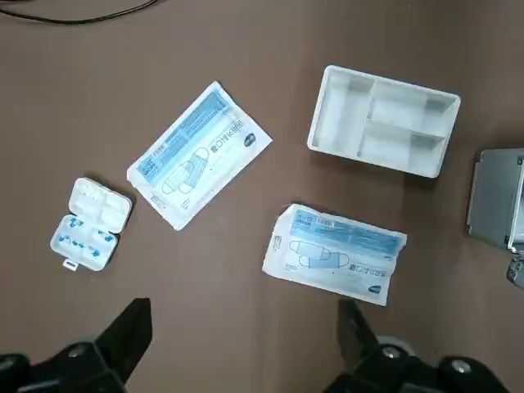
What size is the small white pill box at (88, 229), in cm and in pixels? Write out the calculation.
Real size ≈ 17.5 cm
Opposite edges: (72, 269), (106, 187)
Size in the image = √((106 - 72)² + (269 - 187)²) = 89 px
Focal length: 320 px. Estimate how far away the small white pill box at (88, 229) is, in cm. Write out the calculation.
Distance = focal length × real size / size in the image = 320 × 17.5 / 89 = 62.9 cm
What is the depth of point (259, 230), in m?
0.60
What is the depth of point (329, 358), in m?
0.63
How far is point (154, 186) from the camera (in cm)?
59.1
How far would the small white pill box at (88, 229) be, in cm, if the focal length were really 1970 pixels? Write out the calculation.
Distance = focal length × real size / size in the image = 1970 × 17.5 / 89 = 387.4 cm
